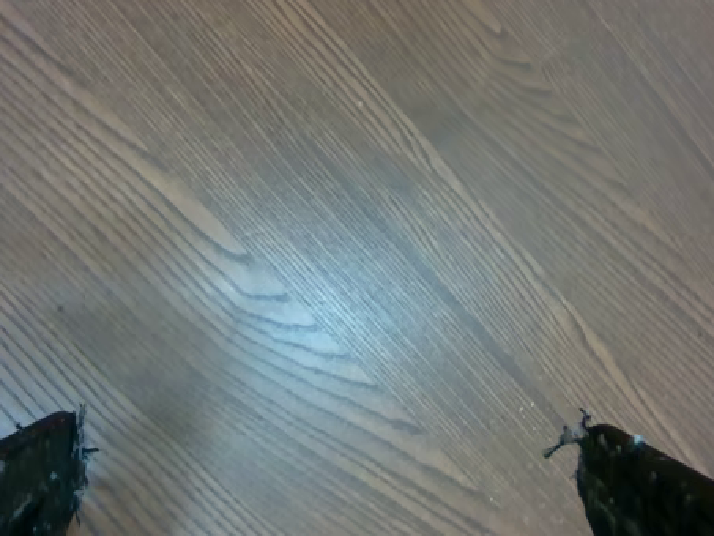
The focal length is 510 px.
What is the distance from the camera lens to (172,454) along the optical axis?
0.329 metres

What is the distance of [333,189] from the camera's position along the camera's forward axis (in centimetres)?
37.5

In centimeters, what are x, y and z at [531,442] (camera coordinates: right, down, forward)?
(14.0, 13.9, 41.4)

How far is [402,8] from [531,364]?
30.2 cm

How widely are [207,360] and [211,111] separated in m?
0.171

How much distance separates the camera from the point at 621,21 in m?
0.472

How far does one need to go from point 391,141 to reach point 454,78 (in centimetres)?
7.9

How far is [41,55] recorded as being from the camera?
12.55 inches

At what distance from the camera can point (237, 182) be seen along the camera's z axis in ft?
1.159

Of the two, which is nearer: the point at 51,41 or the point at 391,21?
the point at 51,41

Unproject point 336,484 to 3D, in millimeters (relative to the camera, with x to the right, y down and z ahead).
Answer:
(-15, 154, 362)

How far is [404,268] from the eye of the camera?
388 millimetres

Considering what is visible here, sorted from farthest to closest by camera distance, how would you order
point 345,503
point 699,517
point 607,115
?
point 607,115
point 345,503
point 699,517

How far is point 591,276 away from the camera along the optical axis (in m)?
0.442

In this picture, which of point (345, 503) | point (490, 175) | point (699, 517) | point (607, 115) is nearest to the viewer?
point (699, 517)

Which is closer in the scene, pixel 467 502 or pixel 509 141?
pixel 467 502

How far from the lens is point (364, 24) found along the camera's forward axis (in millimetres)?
391

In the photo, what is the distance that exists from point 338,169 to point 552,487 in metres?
0.306

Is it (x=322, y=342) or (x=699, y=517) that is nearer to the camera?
(x=699, y=517)

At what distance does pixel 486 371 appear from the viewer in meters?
0.405

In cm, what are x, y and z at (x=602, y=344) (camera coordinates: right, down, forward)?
(20.9, 6.5, 44.2)

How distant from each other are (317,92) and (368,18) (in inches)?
2.94

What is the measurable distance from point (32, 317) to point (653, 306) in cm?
48.9
